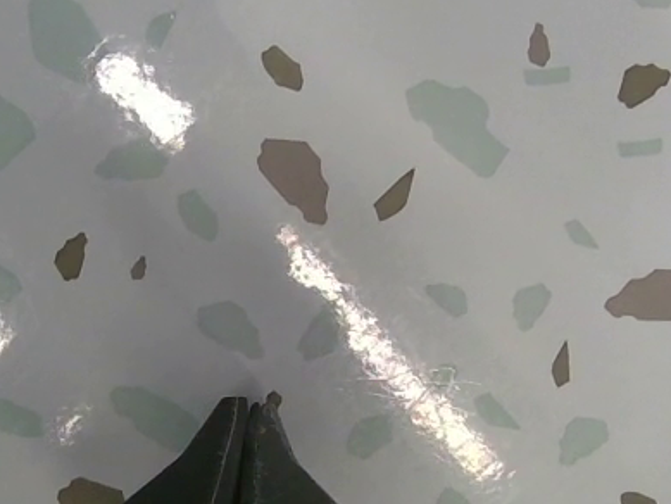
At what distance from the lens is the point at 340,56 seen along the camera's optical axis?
0.145m

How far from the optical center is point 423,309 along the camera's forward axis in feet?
0.504

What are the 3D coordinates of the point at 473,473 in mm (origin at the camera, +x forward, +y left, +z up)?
(160, -33, -53)

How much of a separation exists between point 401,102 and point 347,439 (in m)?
0.076

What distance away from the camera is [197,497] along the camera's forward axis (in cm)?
8.7

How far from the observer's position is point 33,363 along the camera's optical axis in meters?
0.140

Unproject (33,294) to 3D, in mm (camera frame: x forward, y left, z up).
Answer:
(138, 64, -9)

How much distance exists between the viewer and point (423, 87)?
5.84 inches

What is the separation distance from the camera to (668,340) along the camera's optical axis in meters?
0.165

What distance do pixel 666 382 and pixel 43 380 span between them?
14.6cm

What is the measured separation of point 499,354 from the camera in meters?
0.158

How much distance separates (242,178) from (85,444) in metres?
0.068

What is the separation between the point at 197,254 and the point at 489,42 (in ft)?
0.253

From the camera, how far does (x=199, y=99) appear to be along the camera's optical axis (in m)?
0.140

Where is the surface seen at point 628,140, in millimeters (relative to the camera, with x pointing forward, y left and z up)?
(158, -66, 25)

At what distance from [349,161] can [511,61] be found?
1.62 inches

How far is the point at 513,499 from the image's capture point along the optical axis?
163mm

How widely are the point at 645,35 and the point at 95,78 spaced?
0.390ft
